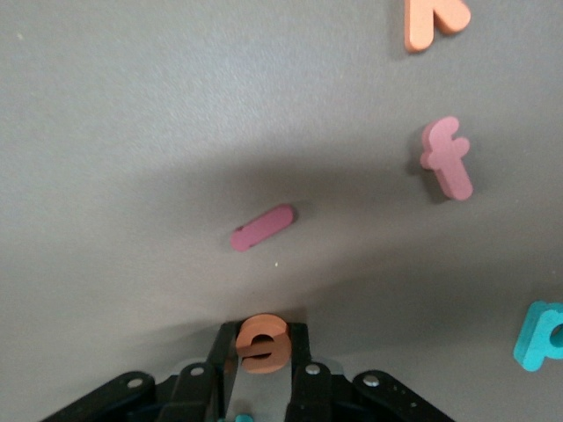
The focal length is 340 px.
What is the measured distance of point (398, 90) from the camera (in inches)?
5.23

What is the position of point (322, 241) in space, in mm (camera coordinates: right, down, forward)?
(16, 11, 146)

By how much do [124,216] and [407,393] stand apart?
0.410 feet

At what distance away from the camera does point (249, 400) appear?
6.45 inches

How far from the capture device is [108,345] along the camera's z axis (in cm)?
15.7

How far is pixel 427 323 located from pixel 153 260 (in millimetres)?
126

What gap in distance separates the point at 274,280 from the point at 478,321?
0.10 m

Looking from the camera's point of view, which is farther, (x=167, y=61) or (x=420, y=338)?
(x=420, y=338)

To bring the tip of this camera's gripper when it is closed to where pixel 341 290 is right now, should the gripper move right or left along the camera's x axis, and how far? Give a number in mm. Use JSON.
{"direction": "right", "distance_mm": 36}

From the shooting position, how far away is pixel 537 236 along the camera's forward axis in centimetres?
14.6

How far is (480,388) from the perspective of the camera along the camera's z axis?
162mm

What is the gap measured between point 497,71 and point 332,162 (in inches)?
2.85

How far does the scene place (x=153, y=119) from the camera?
135 millimetres

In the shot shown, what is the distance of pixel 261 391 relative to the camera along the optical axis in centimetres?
16.3

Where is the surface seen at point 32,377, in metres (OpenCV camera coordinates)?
(-0.120, 0.077, 0.161)

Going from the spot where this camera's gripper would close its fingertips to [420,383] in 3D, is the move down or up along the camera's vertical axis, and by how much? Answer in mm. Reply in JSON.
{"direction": "down", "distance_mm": 19}

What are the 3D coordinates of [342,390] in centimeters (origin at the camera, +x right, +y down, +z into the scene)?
(1.9, 5.9, 11.3)

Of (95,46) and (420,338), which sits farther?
(420,338)

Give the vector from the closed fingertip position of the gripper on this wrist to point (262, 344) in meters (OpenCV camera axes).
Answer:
(0.001, -0.004, -0.012)

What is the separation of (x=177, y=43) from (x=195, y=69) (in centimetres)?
1.2

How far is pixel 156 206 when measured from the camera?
14.3cm

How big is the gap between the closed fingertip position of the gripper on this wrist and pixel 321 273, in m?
0.05

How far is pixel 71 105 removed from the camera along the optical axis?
0.13 m

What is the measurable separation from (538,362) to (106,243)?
19.9 cm

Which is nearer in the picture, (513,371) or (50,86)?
(50,86)
